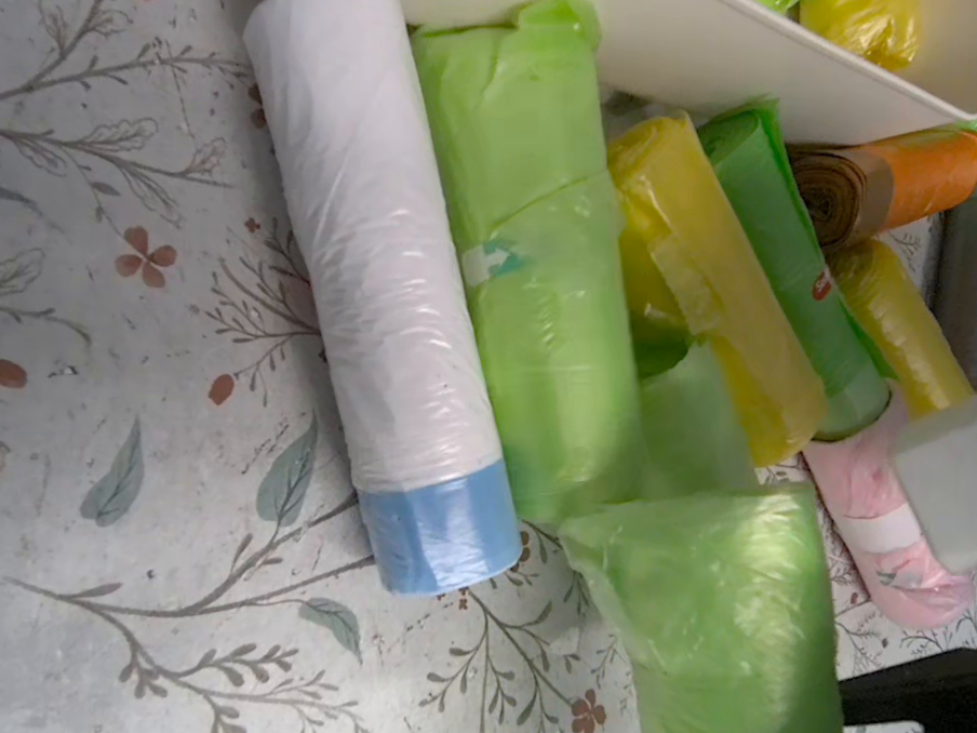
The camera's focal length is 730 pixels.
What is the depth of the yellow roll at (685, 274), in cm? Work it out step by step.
Actual size ~ 13.3 cm
Edges: (618, 140), (779, 460)
Size in pixels = sqrt((779 - 618)**2 + (460 - 140)**2) = 358 px
Depth = focal length * actual size / size in pixels = 730 * 13.3 / 358 = 27.1 cm
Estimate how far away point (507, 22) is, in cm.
21.5
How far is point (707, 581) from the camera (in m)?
0.18
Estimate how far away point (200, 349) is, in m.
0.19
